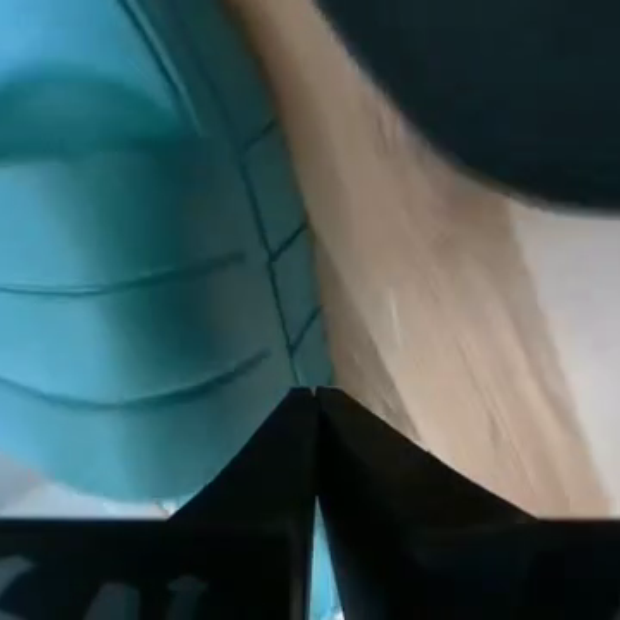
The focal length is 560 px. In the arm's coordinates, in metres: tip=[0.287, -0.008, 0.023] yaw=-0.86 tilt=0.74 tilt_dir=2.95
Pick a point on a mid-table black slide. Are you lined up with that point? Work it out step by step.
Mid-table black slide: at (607, 86)
Going straight down, the gripper lands at: (391, 318)
Offset right in the picture ≈ 0.024 m
Offset up in the picture ≈ 0.060 m
Picture right, in the arm's axes = (cos(yaw), sin(yaw)) = (cos(-0.86), sin(-0.86)) = (0.652, -0.758)
Picture up, in the arm's axes = (-sin(yaw), cos(yaw)) = (0.758, 0.652)
Move = offset right × picture right + offset up × picture up = 0.024 × (0.652, -0.758) + 0.060 × (0.758, 0.652) = (0.061, 0.021) m
New position = tip + move = (0.287, -0.008) + (0.061, 0.021) = (0.348, 0.013) m
Length of the move = √(0.061² + 0.021²) = 0.065 m
Lined up (within 0.02 m)? 0.065 ≥ 0.02, so no
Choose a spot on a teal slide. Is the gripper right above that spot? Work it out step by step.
Teal slide: at (88, 295)
Going straight down, the gripper lands at: (391, 318)
Offset right in the picture ≈ -0.042 m
Offset up in the picture ≈ 0.020 m
Picture right, in the arm's axes = (cos(yaw), sin(yaw)) = (cos(-0.86), sin(-0.86)) = (0.652, -0.758)
Picture up, in the arm's axes = (-sin(yaw), cos(yaw)) = (0.758, 0.652)
Move = offset right × picture right + offset up × picture up = -0.042 × (0.652, -0.758) + 0.020 × (0.758, 0.652) = (-0.012, 0.045) m
New position = tip + move = (0.287, -0.008) + (-0.012, 0.045) = (0.275, 0.037) m
Length of the move = √((-0.012)² + 0.045²) = 0.047 m
Lined up (within 0.02 m)? 0.047 ≥ 0.02, so no
